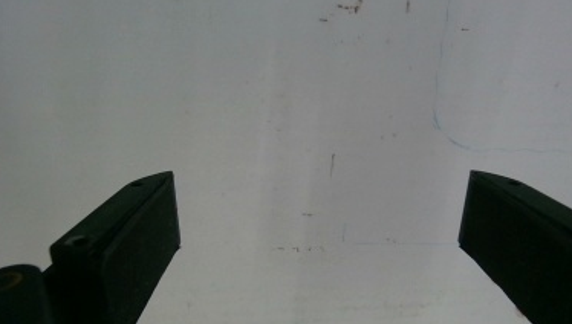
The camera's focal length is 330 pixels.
Query: I'd like the distance from the camera to pixel (214, 126).
Result: 21 cm
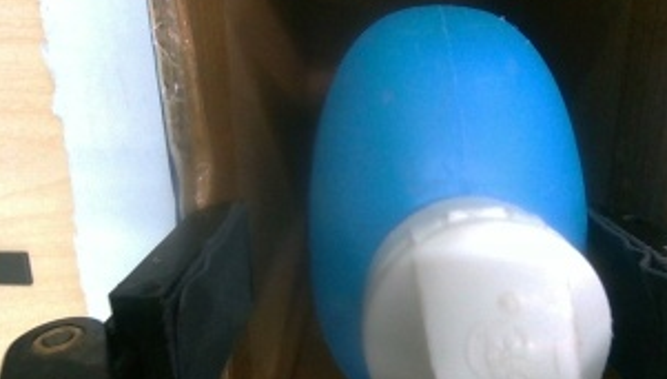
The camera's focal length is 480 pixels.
Query: I'd like the distance from the camera to pixel (291, 43).
Result: 19 cm
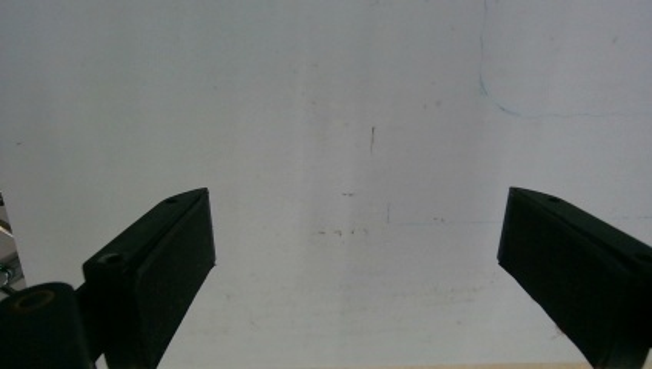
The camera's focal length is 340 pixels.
Query: I'd like the distance from the camera to pixel (505, 65).
Result: 20 cm
